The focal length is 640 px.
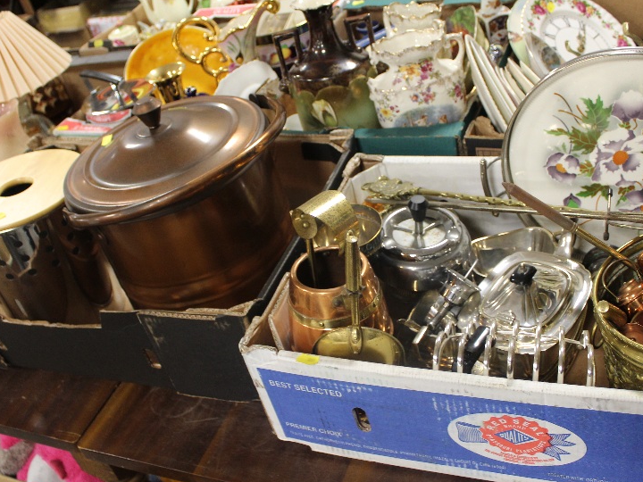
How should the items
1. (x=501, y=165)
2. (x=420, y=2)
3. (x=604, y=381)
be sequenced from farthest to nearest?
1. (x=420, y=2)
2. (x=501, y=165)
3. (x=604, y=381)

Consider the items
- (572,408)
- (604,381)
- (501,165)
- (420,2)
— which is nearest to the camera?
(572,408)

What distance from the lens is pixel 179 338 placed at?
2.90 feet

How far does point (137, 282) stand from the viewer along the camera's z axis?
3.12ft

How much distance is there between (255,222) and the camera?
37.7 inches

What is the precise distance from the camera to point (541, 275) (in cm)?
81

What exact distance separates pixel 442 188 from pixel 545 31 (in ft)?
1.42

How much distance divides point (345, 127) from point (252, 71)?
0.32m

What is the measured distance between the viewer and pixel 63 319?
114cm

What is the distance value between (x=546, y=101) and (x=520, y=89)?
250 millimetres

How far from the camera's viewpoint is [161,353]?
93cm

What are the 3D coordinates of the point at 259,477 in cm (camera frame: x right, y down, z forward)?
(-8, 32, 87)

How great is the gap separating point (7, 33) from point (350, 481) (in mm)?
1177

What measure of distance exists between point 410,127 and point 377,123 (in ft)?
0.31

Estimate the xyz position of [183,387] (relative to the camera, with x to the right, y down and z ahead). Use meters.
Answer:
(-0.21, 0.22, 0.98)

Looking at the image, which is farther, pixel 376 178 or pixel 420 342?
pixel 376 178

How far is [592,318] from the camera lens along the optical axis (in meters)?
0.83

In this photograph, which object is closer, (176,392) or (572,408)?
(572,408)

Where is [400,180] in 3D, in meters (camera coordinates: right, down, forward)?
(0.13, -0.10, 1.01)

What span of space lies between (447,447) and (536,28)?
2.70 ft

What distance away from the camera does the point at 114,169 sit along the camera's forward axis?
92cm

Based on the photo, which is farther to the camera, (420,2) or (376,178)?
(420,2)

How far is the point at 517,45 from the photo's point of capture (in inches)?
46.1
